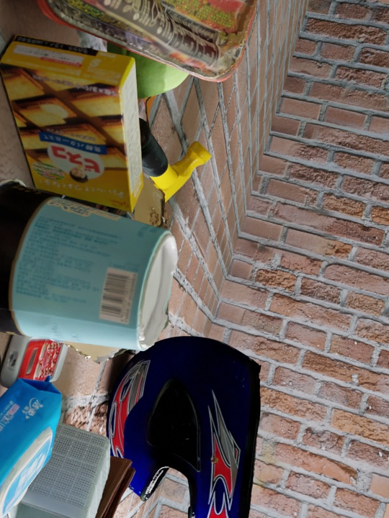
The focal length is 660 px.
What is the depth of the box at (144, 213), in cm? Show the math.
Opposite edges: (163, 192), (87, 357)
True span ≈ 15.3 cm
Span in the image = √((163 - 87)² + (357 - 192)²) = 182 px
Depth = focal length · true span / span in the image = 660 · 15.3 / 182 = 55.5 cm
